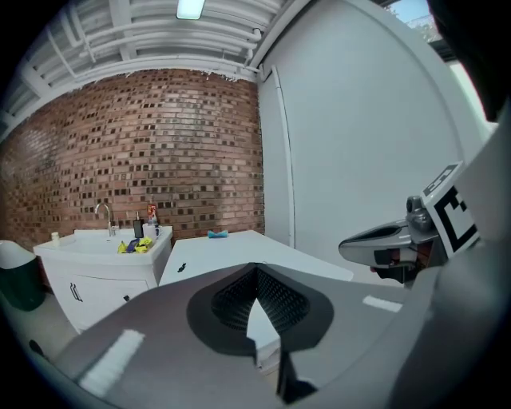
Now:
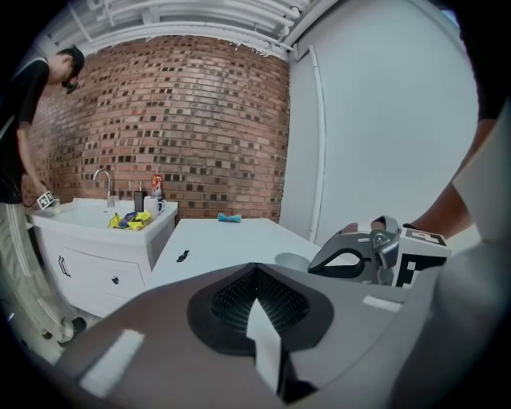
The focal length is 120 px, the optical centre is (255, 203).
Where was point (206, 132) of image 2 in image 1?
[189, 161]
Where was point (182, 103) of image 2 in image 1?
[165, 137]
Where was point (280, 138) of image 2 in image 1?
[255, 157]
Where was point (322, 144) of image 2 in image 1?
[289, 160]
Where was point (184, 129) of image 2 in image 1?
[169, 161]
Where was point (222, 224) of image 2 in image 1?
[212, 240]
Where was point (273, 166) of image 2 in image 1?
[252, 183]
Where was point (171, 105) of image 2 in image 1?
[155, 140]
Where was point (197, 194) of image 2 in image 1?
[188, 217]
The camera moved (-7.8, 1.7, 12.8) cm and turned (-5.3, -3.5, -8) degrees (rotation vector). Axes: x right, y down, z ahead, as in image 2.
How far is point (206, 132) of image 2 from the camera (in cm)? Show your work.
Match in image 1: (189, 161)
Lens distortion: too large to triangulate
Depth by eye ≈ 74.8 cm
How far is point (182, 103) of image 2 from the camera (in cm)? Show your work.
Match in image 1: (165, 137)
Lens distortion: too large to triangulate
Depth by eye ≈ 63.9 cm
